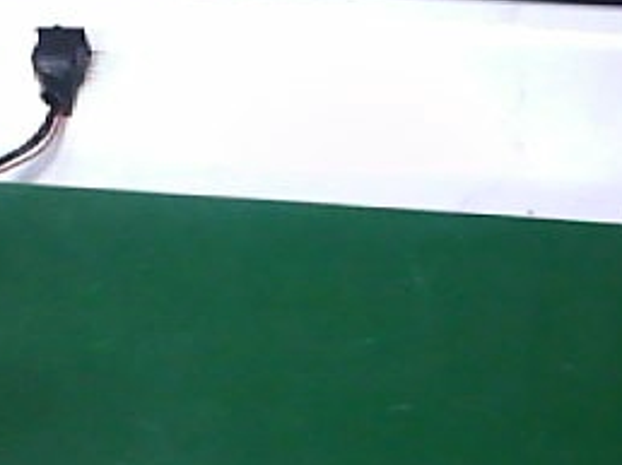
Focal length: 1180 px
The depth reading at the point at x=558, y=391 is 32.3 cm.
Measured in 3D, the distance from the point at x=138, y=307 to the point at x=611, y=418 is 13.7 cm.
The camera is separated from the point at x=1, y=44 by 51.6 cm.
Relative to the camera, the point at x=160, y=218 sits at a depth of 36.5 cm.
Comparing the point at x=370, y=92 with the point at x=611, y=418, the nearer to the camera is the point at x=611, y=418.
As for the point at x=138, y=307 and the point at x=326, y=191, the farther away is the point at x=326, y=191.
